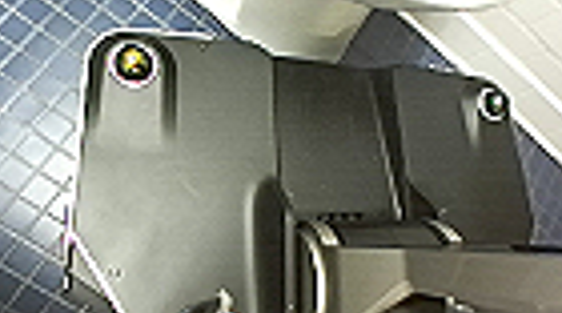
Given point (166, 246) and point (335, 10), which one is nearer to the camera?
point (166, 246)

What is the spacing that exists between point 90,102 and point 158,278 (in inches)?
8.09

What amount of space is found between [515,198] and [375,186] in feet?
0.733

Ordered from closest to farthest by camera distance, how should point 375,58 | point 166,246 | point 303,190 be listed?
1. point 166,246
2. point 303,190
3. point 375,58

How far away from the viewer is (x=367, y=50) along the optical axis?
901 millimetres

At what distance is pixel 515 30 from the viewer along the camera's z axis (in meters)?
0.848

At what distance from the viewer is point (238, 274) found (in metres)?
0.379

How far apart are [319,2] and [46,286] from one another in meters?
0.671

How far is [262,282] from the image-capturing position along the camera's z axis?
38.2 cm

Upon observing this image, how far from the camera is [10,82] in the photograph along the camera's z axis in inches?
24.53

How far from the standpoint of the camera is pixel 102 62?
40.4cm

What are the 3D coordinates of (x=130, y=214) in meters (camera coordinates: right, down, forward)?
(-0.157, 0.061, 0.368)

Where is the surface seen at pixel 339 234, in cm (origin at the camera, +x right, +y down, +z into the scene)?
(5.7, 7.7, 35.1)

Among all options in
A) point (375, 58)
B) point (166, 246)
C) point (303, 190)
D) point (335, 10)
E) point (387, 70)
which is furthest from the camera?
point (375, 58)

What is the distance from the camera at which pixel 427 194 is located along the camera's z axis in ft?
1.632

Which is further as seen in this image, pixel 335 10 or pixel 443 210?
pixel 335 10

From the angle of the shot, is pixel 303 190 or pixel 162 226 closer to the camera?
pixel 162 226

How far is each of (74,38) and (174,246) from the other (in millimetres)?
520

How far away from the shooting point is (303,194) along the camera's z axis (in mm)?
469

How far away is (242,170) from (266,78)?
5.26 inches

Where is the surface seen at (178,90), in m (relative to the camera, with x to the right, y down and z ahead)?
(-0.123, -0.079, 0.431)

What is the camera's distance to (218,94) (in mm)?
448

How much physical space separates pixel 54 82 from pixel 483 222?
2.459 feet
